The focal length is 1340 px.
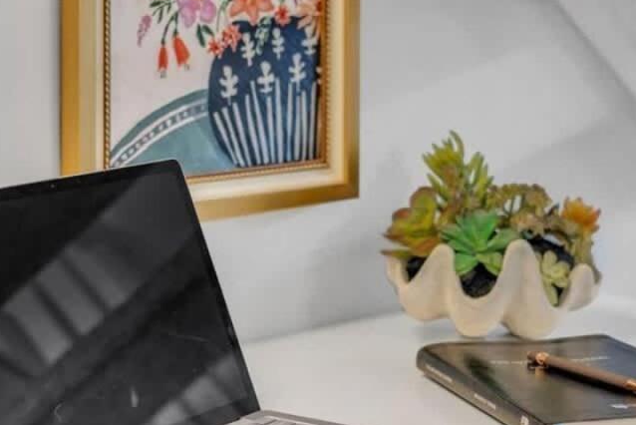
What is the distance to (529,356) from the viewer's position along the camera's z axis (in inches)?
50.6

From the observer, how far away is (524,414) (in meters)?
1.13

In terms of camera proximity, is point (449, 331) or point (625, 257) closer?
point (449, 331)

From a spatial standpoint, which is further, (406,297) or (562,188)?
(562,188)

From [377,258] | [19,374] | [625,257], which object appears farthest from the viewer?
[625,257]

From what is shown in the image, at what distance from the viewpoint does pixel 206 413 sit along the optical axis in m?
1.14

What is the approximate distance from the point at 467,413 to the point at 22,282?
41 centimetres

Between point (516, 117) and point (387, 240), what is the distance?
273 mm

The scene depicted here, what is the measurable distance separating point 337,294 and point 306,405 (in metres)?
0.37

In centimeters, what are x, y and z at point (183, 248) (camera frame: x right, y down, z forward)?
(-12, 3, 121)

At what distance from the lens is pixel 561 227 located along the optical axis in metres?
1.44

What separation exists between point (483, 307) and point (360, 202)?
259mm

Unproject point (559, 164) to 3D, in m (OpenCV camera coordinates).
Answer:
(0.33, -0.07, 1.81)

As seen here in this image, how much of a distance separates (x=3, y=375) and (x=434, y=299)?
1.84ft

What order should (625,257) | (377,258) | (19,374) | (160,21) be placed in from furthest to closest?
(625,257) > (377,258) > (160,21) > (19,374)

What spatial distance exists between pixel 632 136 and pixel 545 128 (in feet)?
0.55

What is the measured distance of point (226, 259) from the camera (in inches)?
57.8

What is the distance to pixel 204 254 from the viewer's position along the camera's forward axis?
4.00 feet

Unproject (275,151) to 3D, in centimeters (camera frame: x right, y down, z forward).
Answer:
(-5, -7, 149)

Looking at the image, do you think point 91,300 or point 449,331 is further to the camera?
point 449,331

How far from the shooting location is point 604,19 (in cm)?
178

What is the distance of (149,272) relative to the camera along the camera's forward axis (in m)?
1.16

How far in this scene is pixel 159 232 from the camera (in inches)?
46.9
